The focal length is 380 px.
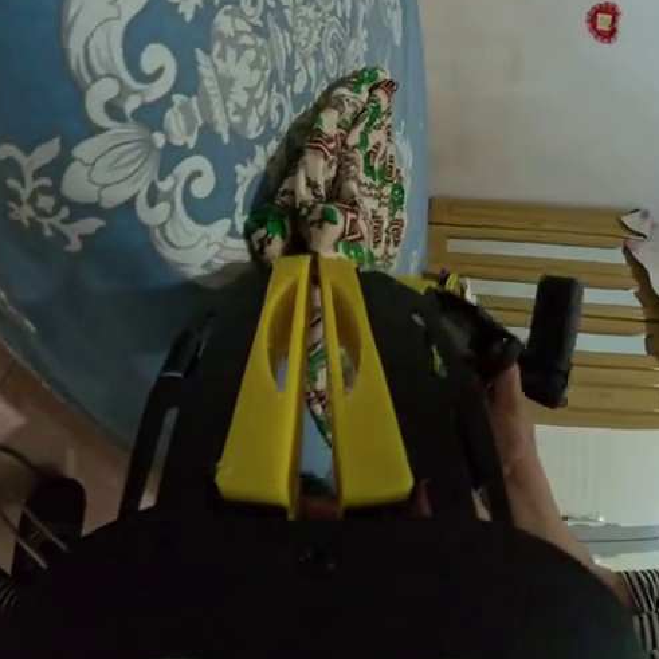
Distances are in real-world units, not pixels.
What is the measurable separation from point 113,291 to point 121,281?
16 mm

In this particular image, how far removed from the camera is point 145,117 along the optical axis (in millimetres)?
168

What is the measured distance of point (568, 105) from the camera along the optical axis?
277.4 cm

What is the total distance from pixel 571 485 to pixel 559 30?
3658 mm

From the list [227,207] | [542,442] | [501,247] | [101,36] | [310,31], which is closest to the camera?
[101,36]

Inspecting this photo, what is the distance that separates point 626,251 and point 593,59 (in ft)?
6.455

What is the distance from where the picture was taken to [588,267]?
10.738 ft

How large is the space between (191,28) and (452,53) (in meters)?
3.734

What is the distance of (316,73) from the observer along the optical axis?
37.7 cm

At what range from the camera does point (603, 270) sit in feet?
10.524

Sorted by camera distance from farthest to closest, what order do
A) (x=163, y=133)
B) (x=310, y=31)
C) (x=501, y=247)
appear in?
1. (x=501, y=247)
2. (x=310, y=31)
3. (x=163, y=133)

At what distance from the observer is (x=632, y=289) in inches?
117.96

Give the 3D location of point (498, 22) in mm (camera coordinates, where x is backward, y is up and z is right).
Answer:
(-2396, 2625, 1553)

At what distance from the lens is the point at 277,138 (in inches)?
12.25

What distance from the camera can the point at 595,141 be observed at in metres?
2.943

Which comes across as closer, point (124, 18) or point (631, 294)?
point (124, 18)

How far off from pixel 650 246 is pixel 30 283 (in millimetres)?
4698

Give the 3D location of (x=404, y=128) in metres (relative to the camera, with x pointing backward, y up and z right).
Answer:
(-0.965, 0.569, 0.223)

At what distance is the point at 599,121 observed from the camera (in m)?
2.763

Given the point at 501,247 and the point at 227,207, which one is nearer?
the point at 227,207

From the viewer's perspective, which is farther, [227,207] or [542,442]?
[542,442]

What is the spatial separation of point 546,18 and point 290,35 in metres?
3.579

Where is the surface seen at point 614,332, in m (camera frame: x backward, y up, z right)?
(-2.852, -0.112, 2.558)
